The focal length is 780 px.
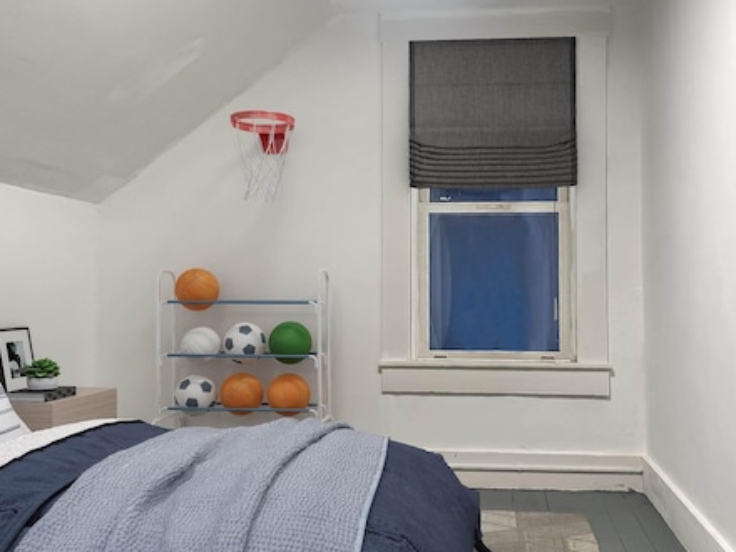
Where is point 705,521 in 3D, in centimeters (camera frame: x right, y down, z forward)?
(122, 89, 277)

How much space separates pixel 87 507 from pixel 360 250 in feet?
8.61

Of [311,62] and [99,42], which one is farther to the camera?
[311,62]

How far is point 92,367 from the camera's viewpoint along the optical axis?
4365 mm

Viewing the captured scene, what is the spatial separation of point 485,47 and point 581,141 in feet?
2.30

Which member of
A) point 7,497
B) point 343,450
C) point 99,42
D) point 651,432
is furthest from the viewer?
point 651,432

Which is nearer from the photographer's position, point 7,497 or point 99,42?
point 7,497

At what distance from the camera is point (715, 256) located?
262 cm

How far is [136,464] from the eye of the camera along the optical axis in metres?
1.87

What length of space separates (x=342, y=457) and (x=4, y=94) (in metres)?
1.92

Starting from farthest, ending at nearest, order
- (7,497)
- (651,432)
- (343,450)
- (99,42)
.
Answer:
(651,432)
(99,42)
(343,450)
(7,497)

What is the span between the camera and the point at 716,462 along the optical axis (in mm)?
2645

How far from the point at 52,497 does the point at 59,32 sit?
5.86 feet

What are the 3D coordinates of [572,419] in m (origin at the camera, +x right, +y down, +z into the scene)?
(1.06, 0.74, 3.99)

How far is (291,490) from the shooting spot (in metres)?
1.74

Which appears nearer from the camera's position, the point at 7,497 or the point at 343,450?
the point at 7,497

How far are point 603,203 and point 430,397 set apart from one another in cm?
135

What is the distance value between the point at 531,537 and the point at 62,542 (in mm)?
2087

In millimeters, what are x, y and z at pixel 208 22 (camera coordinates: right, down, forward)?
(-687, -1097, 3448)

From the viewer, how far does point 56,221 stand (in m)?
3.97

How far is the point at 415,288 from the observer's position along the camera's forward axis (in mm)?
4174

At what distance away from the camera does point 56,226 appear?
3.97 metres

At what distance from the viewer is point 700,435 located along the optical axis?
287cm
